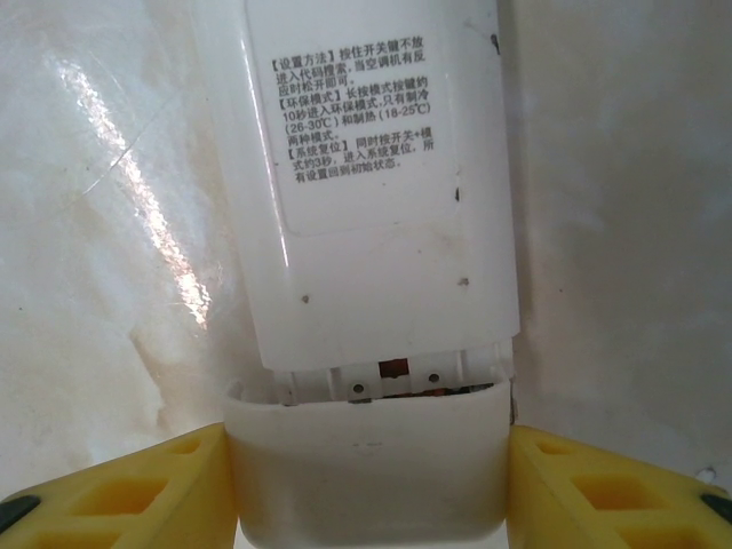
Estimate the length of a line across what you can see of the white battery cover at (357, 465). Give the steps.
Physical size ≈ 5.2 cm
Opposite edges: (234, 470), (506, 460)
Size in the image = sqrt((506 - 234)^2 + (470 - 460)^2) = 272 px
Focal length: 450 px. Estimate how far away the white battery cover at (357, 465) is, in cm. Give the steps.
Depth = focal length * physical size / size in the image = 450 * 5.2 / 272 = 8.6 cm
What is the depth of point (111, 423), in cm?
10.9
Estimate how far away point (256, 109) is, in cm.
7.7
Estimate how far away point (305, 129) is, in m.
0.08
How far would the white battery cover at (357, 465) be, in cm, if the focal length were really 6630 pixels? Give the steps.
Depth = focal length * physical size / size in the image = 6630 * 5.2 / 272 = 126.8 cm
